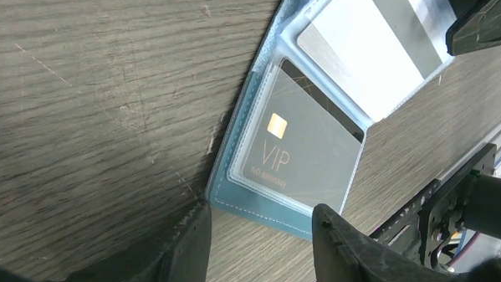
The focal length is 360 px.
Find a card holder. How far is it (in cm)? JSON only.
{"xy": [350, 54], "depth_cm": 17.2}
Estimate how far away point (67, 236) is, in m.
0.115
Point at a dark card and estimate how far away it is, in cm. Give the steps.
Pixel: (306, 142)
Edge pixels: (287, 196), (325, 94)
Size in the image = sqrt((325 - 287)^2 + (196 - 94)^2) = 109 px
Actual size ≈ 5.3 cm
Depth = focal length * actual size / size in the image = 360 * 5.3 / 109 = 17.5 cm
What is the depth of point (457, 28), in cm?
16.6
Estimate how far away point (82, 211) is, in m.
0.116
